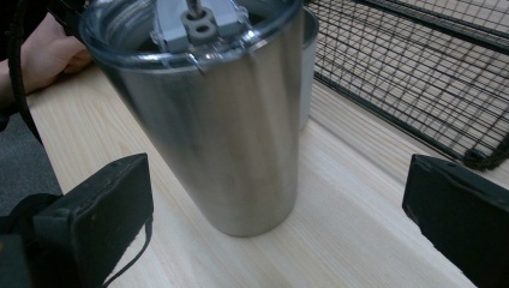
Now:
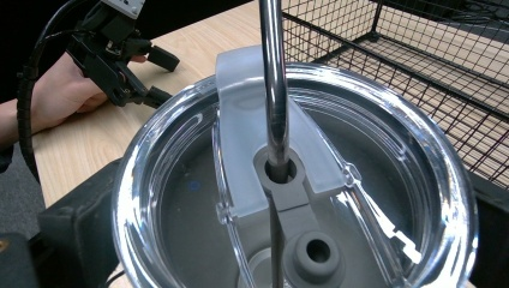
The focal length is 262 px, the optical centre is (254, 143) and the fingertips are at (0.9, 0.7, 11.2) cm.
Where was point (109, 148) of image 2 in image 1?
[97, 99]
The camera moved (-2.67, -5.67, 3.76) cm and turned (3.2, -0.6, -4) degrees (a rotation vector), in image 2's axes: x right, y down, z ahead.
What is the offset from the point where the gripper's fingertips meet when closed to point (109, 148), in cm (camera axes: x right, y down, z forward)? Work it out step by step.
Match in image 1: (97, 99)
Lens distortion: small
Without the rotation = (97, 99) rotated by (-3.2, 0.6, 4) degrees = (105, 104)
Parallax in y = 104 - 148 = -44 px
Pixels from centre = 104 - 143 = -39 px
Depth = (focal length × move down - pixels from centre × move ahead) / parallax = (262 × (-5.67) - (-39) × 3.76) / (-44) = (-1485.54 - (-146.64)) / (-44) = -1338.9 / (-44) = 30.4 cm
Right of the camera = (x - centre x) × depth / focal length = (109 - 254) × 30.4 / 262 = -16.8 cm
Down from the camera = (y - centre y) × depth / focal length = (148 - 143) × 30.4 / 262 = 0.6 cm
Offset = (right, down, depth) - fingertips = (-16.8, 0.6, 30.4) - (0.9, 0.7, 11.2) = (-17.7, -0.1, 19.2) cm
Between the fingers? no
